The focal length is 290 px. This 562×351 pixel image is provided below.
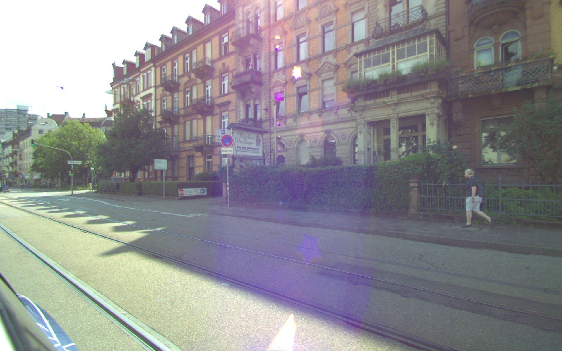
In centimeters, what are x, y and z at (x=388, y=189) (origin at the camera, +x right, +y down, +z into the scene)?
(413, 56, 1080)

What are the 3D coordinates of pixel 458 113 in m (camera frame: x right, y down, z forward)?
(8.64, -2.83, 13.89)

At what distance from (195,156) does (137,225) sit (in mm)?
20104

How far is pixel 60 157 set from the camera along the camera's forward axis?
5199 cm

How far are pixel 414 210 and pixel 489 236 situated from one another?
117 inches

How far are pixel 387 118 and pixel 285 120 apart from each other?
867 centimetres

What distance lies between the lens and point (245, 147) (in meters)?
18.1

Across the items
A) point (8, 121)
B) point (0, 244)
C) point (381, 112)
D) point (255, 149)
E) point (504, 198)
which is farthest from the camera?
point (8, 121)

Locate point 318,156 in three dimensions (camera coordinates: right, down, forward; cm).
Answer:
(284, -122, 2007)

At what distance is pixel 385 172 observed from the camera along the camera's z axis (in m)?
10.8

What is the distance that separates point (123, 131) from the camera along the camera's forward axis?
28698mm

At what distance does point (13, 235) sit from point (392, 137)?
1691cm

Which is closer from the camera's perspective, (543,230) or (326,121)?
(543,230)

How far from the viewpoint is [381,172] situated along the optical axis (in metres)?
10.9

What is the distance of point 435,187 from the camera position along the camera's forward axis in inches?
392

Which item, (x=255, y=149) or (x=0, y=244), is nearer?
(x=0, y=244)

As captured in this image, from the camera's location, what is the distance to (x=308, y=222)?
33.4ft

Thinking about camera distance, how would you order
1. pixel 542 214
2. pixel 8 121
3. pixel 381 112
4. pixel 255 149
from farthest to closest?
pixel 8 121 → pixel 255 149 → pixel 381 112 → pixel 542 214

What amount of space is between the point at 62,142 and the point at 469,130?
2456 inches

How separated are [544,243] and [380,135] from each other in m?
11.3

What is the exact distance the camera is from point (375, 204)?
36.7ft

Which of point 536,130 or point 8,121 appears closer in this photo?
point 536,130

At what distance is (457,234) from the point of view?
7.70 m
